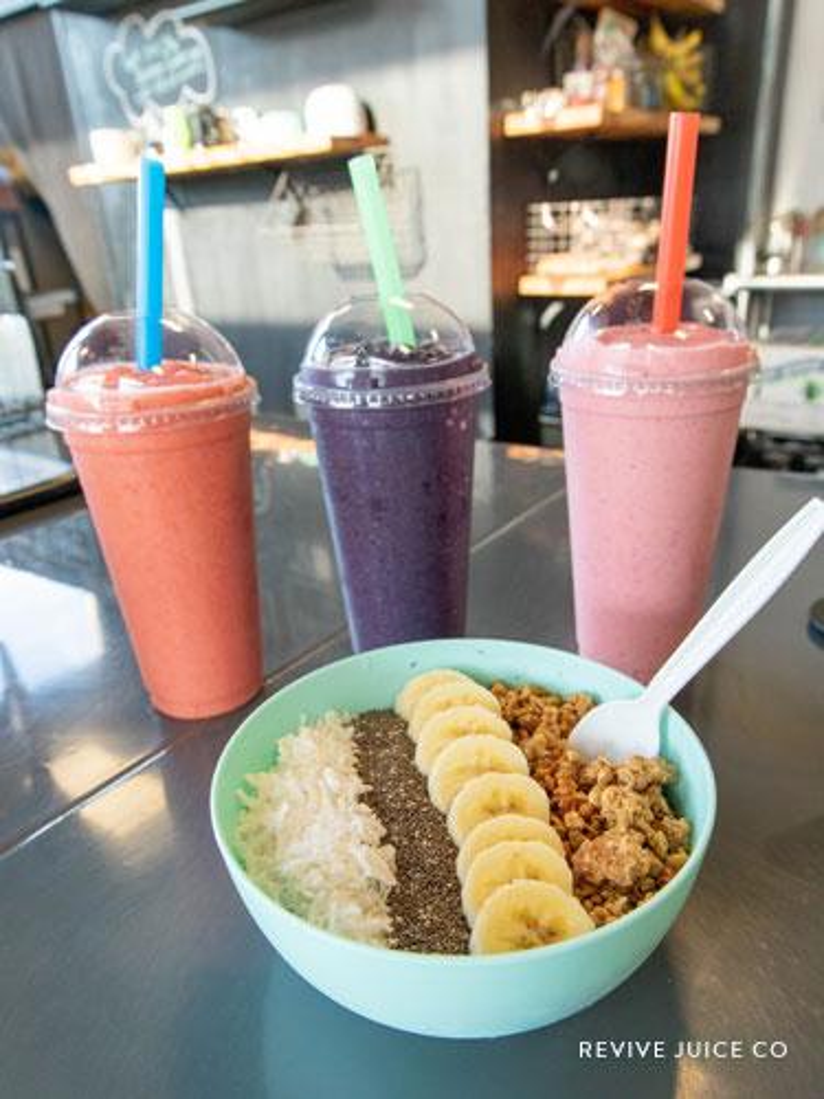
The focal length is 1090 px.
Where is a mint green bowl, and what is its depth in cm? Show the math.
Position in the image: (440, 974)
Edges: (242, 728), (638, 966)
Apparent size = sqrt((638 - 242)^2 + (966 - 728)^2) = 462 px
Real size: about 14.8 cm
Distance from the camera = focal length * real size / apparent size = 1090 * 14.8 / 462 = 34.9 cm
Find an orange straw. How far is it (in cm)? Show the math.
Position in the image: (675, 218)
Edges: (664, 332), (686, 113)
Apparent size = sqrt((686 - 664)^2 + (332 - 113)^2) = 220 px
Real size: about 9.8 cm
Distance from the camera = focal length * real size / apparent size = 1090 * 9.8 / 220 = 48.6 cm
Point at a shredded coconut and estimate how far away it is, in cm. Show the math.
Position in the image: (319, 834)
Edges: (291, 735), (350, 937)
Apparent size = sqrt((350 - 291)^2 + (937 - 735)^2) = 210 px
Real size: about 7.9 cm
Distance from the camera = focal length * real size / apparent size = 1090 * 7.9 / 210 = 41.0 cm
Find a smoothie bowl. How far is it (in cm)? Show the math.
Position in the image: (462, 842)
Edges: (212, 803), (699, 864)
Apparent size = sqrt((699 - 212)^2 + (864 - 803)^2) = 491 px
Real size: about 18.1 cm
Distance from the camera = focal length * real size / apparent size = 1090 * 18.1 / 491 = 40.2 cm
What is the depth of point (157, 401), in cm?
49.1
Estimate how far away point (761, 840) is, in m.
0.453
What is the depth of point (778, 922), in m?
0.415
